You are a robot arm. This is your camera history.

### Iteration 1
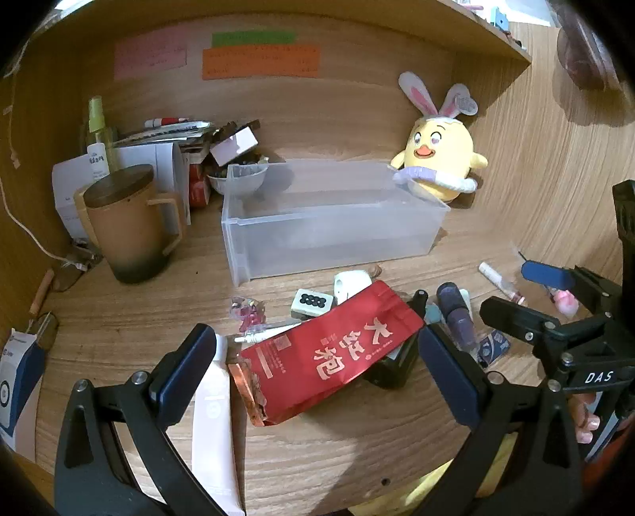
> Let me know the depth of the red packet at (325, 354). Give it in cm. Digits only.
15.2
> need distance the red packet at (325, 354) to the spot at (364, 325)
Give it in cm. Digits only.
3.3
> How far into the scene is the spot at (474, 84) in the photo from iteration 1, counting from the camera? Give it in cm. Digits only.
30.7
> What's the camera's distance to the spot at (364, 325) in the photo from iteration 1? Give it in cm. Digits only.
15.9

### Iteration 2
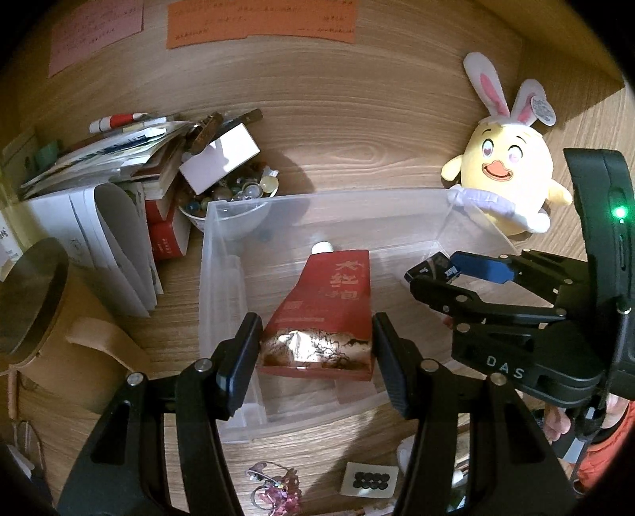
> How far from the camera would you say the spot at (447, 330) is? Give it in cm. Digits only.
19.6
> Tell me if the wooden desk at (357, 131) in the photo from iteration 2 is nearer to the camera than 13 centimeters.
no
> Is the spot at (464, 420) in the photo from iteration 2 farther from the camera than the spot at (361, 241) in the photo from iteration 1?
no

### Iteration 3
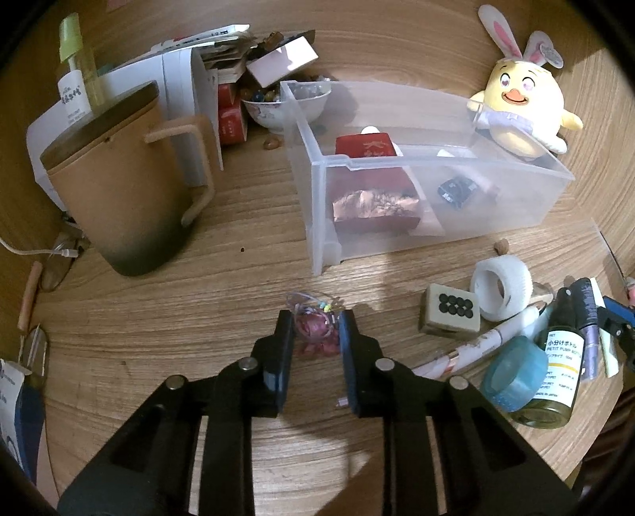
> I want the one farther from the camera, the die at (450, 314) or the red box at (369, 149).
red box

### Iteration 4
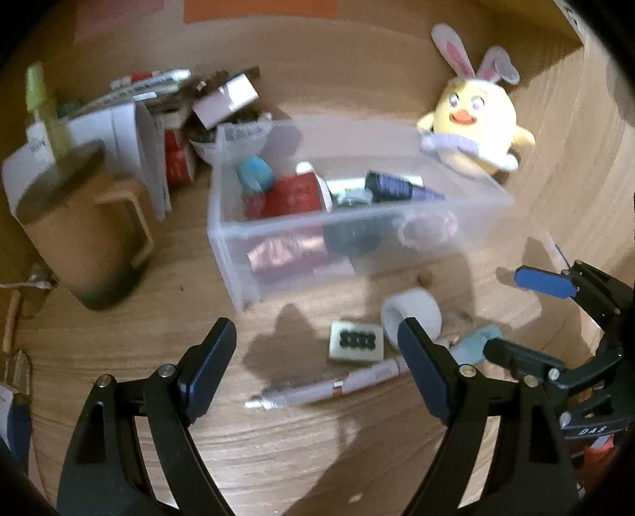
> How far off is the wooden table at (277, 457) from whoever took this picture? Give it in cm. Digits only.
10.4

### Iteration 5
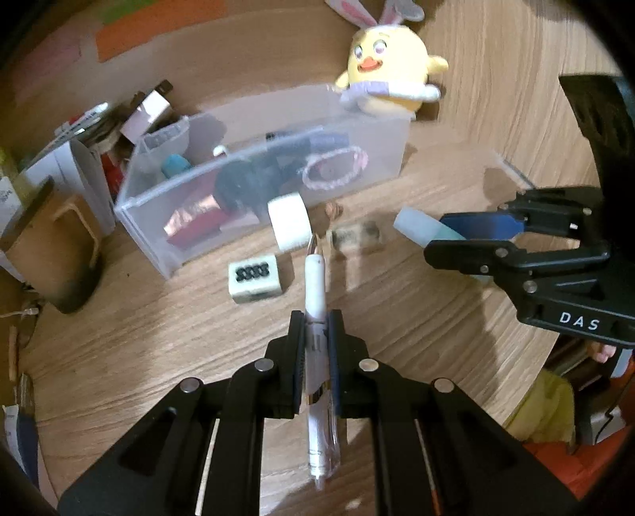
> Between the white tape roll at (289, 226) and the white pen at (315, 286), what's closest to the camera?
white pen

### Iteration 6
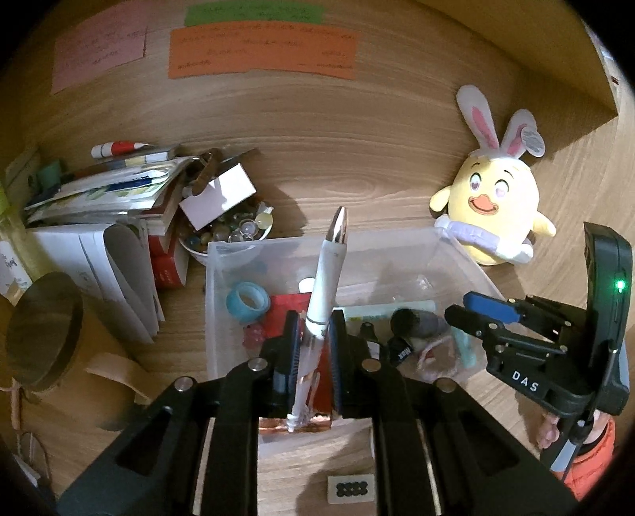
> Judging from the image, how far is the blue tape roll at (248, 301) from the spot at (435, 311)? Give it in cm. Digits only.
18.3
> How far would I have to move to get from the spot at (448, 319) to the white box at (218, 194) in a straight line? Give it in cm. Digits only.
23.7
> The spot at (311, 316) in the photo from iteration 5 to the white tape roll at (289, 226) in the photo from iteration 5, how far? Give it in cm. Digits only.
6.7
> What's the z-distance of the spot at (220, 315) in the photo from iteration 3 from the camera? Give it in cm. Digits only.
13.3
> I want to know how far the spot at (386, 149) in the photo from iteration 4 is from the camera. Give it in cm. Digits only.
28.1
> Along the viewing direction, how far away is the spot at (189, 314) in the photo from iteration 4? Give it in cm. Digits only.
16.0
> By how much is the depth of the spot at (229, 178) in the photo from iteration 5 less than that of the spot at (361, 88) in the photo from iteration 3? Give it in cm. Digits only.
4.6
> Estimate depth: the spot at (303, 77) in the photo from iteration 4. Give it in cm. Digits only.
28.5
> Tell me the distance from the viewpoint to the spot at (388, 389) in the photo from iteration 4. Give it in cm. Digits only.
13.7
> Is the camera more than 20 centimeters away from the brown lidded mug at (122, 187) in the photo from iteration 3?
no
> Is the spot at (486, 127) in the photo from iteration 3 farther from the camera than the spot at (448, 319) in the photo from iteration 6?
yes
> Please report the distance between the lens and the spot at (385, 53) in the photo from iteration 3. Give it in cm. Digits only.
25.4
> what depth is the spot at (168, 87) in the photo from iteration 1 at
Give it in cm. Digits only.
27.9
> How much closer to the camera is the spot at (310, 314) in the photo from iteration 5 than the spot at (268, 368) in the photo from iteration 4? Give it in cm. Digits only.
2.3
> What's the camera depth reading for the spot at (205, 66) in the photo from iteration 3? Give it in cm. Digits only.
15.0
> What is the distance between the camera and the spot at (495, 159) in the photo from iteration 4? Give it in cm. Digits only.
26.3
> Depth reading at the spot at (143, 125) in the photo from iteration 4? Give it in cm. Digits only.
15.2
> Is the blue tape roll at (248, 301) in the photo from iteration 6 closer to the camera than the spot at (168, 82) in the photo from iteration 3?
no
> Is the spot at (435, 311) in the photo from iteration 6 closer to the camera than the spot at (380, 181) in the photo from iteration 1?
yes
